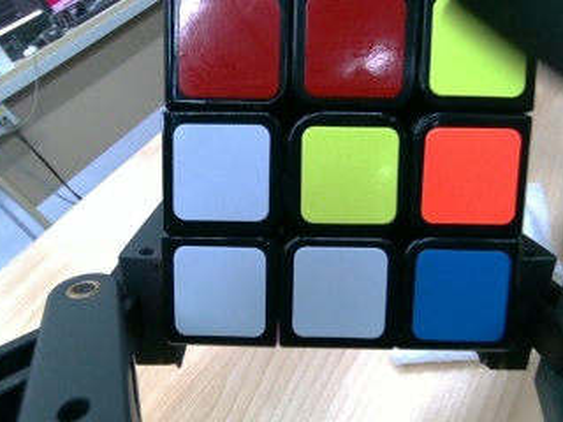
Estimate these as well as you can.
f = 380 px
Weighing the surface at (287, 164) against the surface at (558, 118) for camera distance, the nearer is the surface at (287, 164).
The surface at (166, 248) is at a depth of 6.9 centimeters.
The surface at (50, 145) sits 136.2 centimeters from the camera.
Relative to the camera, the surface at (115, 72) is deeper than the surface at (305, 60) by 141.5 centimeters.
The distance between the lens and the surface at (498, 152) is 6.5 centimeters.
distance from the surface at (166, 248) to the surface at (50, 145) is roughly 154.9 centimeters
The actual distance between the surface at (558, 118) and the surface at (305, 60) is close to 25.3 centimeters.
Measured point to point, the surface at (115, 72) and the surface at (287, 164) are 164.3 centimeters apart.
